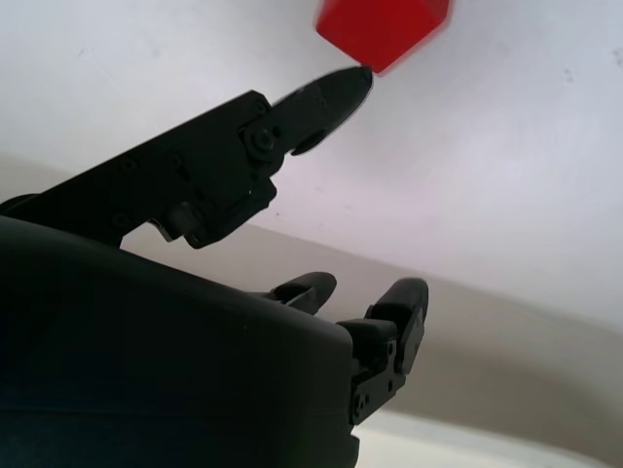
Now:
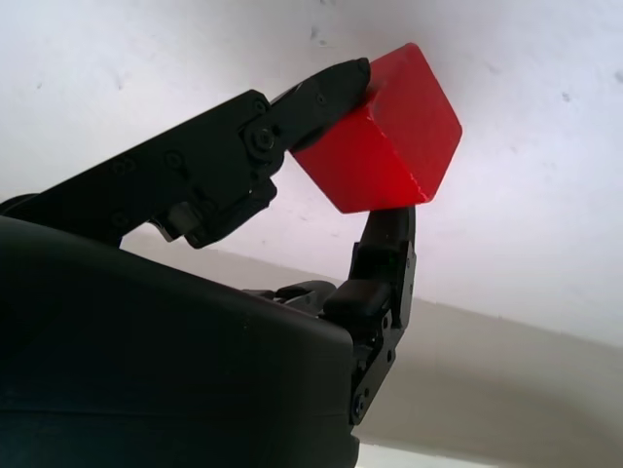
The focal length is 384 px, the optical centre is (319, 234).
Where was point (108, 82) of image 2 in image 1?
[147, 52]
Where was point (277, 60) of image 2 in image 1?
[306, 35]
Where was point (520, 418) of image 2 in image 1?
[516, 393]
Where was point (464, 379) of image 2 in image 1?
[465, 354]
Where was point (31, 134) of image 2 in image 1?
[68, 100]
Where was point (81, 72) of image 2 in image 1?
[122, 42]
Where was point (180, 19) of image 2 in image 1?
out of view
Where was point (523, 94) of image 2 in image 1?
[529, 71]
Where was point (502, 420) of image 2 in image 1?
[499, 394]
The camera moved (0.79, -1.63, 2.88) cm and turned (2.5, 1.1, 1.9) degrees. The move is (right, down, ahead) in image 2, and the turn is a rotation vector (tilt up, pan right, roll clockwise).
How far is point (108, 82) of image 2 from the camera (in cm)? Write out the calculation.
Same point in image 1: (147, 52)
Lens distortion: small
With the camera's turn undone = (147, 52) rotated by (-2.5, -1.1, -1.9) degrees = (136, 76)
Shift in x = 136 - 108 = 28 px
Pixels from centre = 136 - 319 = -183 px
Depth = (focal length × move right - pixels from centre × move ahead) / shift = (384 × 0.79 - (-183) × 2.88) / 28 = (303.36 - (-527.04)) / 28 = 830.4 / 28 = 29.7 cm
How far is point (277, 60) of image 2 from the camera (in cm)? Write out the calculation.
Same point in image 1: (306, 35)
Lens distortion: small
With the camera's turn undone = (306, 35) rotated by (-2.5, -1.1, -1.9) degrees = (293, 56)
Shift in x = 293 - 277 = 16 px
Pixels from centre = 293 - 319 = -26 px
Depth = (focal length × move right - pixels from centre × move ahead) / shift = (384 × 0.79 - (-26) × 2.88) / 16 = (303.36 - (-74.88)) / 16 = 378.24 / 16 = 23.6 cm
